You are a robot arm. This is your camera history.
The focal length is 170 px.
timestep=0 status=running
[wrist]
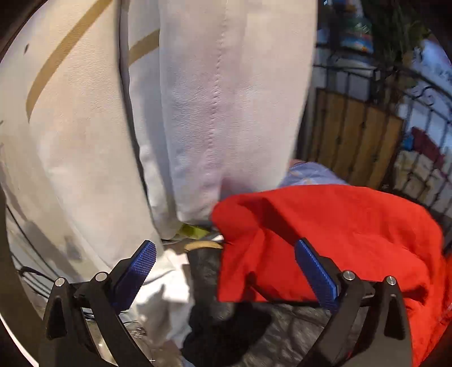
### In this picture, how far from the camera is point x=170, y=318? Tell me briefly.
Estimated at 0.272 meters.

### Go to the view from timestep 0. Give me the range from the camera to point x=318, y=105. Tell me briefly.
0.803 meters, roughly.

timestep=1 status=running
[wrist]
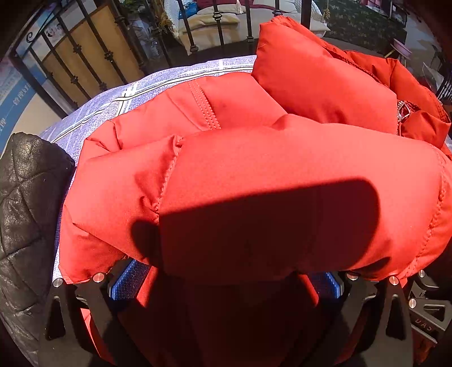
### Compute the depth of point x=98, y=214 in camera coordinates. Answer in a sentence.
Its depth is about 0.073 meters.

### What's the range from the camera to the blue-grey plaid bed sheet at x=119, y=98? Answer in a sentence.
I'd say 0.226 meters.

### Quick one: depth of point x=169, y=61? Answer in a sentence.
The depth is 0.536 meters.

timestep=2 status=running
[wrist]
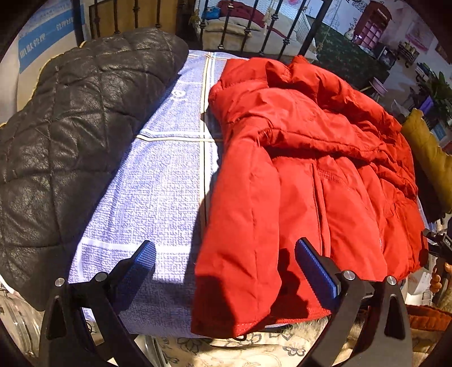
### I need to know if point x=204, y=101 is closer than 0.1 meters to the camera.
Nope

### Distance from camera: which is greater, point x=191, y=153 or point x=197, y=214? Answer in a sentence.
The more distant is point x=191, y=153.

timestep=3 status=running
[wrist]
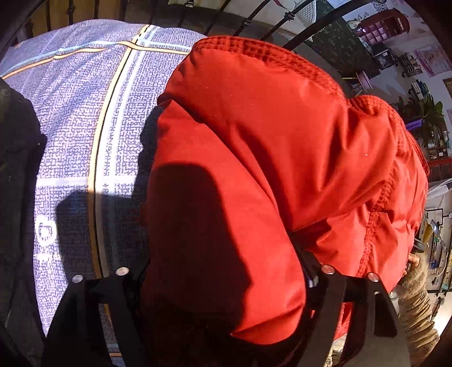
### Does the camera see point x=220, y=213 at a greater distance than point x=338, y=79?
Nope

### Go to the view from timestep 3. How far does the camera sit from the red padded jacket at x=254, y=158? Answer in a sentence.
The camera is 0.093 meters from the red padded jacket at x=254, y=158.

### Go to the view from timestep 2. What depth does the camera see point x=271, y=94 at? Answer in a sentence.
That's 0.190 meters.

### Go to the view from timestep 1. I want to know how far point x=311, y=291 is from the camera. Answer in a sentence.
That's 0.073 meters.

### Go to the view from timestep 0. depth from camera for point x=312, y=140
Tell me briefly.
Roughly 0.982 meters from the viewpoint.

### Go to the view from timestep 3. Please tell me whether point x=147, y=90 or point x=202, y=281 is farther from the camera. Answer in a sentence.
I think point x=147, y=90.

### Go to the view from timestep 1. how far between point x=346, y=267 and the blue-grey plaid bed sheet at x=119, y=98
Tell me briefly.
Looks like 0.349 meters.

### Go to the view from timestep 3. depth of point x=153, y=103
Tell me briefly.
About 0.142 meters.

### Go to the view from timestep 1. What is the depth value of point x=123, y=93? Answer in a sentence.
It's roughly 0.231 meters from the lens.

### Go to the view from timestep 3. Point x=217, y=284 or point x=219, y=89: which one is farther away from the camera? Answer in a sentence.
Point x=219, y=89 sits farther back.

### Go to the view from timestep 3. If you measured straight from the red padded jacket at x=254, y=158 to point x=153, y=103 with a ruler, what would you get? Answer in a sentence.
It's about 0.118 meters.

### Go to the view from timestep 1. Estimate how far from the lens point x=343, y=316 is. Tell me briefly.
0.039 meters, roughly.

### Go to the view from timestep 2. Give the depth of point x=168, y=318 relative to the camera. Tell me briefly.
Roughly 0.127 meters from the viewpoint.

